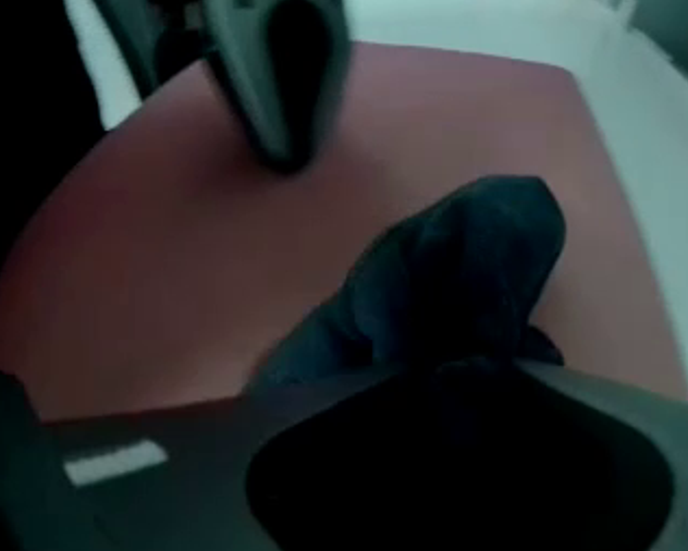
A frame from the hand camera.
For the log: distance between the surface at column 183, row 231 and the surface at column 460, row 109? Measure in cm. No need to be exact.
20 cm
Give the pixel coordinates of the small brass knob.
small brass knob not visible
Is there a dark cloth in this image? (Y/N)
Y
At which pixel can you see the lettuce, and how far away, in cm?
no lettuce visible
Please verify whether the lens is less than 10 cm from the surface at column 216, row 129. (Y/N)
N
